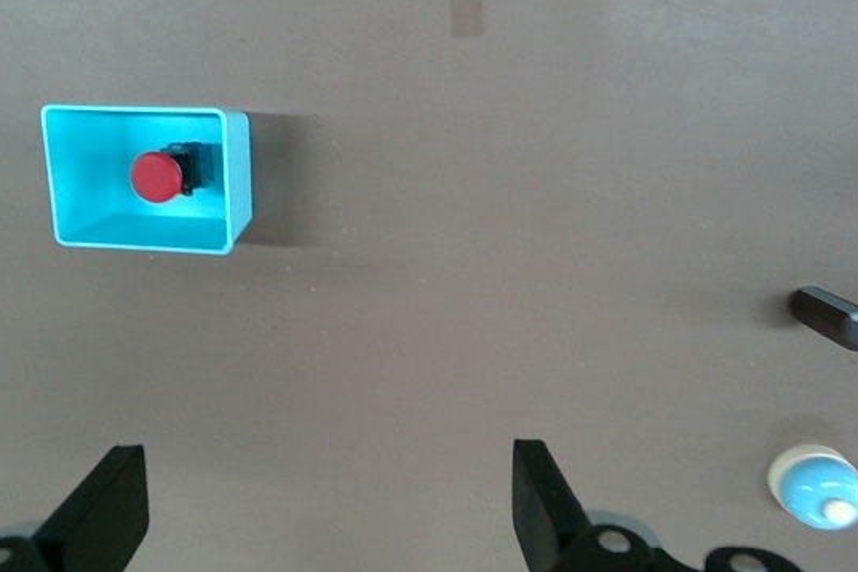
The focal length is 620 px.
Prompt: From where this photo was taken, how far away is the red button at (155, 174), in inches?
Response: 17.6 in.

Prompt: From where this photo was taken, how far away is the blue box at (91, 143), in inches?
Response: 19.9 in.

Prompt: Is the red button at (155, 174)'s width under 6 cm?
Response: Yes.

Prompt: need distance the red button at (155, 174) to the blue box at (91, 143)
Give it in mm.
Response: 98 mm.

